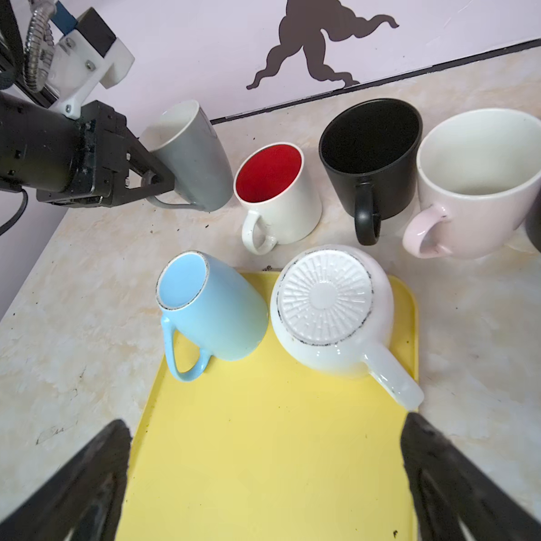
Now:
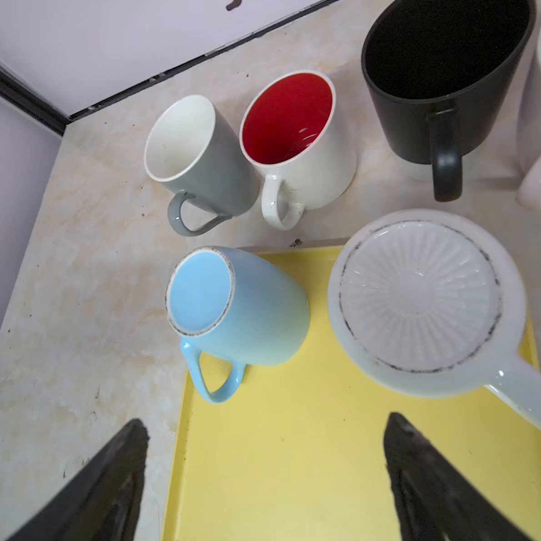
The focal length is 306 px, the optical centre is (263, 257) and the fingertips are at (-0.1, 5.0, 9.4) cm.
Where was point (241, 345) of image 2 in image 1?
[209, 330]
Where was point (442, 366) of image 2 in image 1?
[331, 342]
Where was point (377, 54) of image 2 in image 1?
[330, 139]
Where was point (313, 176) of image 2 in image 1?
[284, 218]
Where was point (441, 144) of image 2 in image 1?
[361, 204]
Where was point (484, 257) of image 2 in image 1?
[368, 276]
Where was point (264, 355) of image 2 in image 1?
[226, 346]
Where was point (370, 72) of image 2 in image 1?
[323, 150]
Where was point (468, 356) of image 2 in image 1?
[347, 336]
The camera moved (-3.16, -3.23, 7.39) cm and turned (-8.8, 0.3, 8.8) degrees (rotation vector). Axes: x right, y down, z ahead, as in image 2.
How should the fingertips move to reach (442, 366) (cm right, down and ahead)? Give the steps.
In image 1: (331, 342)
Lens distortion: small
With the camera's turn undone = (331, 342) rotated by (8.8, -0.3, -8.8) degrees = (336, 282)
Parallax in x = 336 - 442 = -106 px
Pixels from centre = 336 - 263 = 73 px
Depth = (focal length * move right - pixels from centre * move ahead) / parallax = (306 * (-3.16) - 73 * 7.39) / (-106) = (-966.96 - 539.47) / (-106) = -1506.43 / (-106) = 14.2 cm
Right of the camera ~ 8.3 cm
Down from the camera ~ 4.7 cm
Offset = (right, down, depth) - fingertips = (8.3, 4.7, 14.2) - (-0.1, 5.0, 9.4) = (8.4, -0.3, 4.8) cm
Between the fingers? no
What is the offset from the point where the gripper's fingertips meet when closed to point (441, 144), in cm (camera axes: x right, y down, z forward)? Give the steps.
In image 1: (361, 204)
Lens distortion: small
With the camera's turn undone = (361, 204) rotated by (8.8, -0.3, -8.8) degrees = (350, 139)
Parallax in x = 350 - 441 = -91 px
Pixels from centre = 350 - 263 = 87 px
Depth = (focal length * move right - pixels from centre * move ahead) / parallax = (306 * (-3.16) - 87 * 7.39) / (-91) = (-966.96 - 642.93) / (-91) = -1609.89 / (-91) = 17.7 cm
Right of the camera ~ 10.3 cm
Down from the camera ~ -6.2 cm
Offset = (right, down, depth) - fingertips = (10.3, -6.2, 17.7) - (-0.1, 5.0, 9.4) = (10.4, -11.2, 8.3) cm
Between the fingers? no
